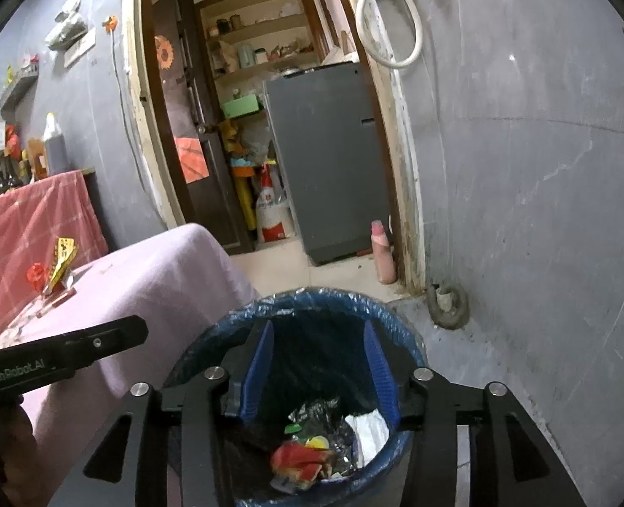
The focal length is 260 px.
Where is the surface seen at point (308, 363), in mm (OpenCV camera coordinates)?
(-6, 161, 356)

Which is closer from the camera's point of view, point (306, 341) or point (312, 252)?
point (306, 341)

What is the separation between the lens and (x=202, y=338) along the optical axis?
29.0 centimetres

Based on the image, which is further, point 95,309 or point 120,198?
point 120,198

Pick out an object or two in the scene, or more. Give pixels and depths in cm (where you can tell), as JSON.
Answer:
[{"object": "red cloth", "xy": [35, 216]}, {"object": "grey cabinet", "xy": [330, 157], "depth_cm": 99.7}, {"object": "pink bottle", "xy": [383, 250], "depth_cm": 90.2}, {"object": "pink-covered table", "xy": [170, 271], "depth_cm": 25.8}, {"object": "yellow wrapper", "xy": [65, 256]}, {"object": "sack", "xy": [271, 212], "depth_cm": 158.4}]

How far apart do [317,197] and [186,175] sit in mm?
858

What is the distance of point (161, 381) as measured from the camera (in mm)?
205

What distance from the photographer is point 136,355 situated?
17.5 cm

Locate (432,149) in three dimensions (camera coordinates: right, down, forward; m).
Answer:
(0.338, -0.294, 0.632)

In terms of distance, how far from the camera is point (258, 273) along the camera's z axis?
4.292ft

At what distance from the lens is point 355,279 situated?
40.90 inches

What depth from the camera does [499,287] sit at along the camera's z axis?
0.503 meters

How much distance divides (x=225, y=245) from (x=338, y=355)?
135.2 centimetres

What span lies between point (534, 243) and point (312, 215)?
858 mm

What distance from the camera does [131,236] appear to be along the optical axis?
2.264 ft

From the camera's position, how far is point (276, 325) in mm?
332

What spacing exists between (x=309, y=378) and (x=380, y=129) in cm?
69.1

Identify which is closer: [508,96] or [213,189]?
[508,96]
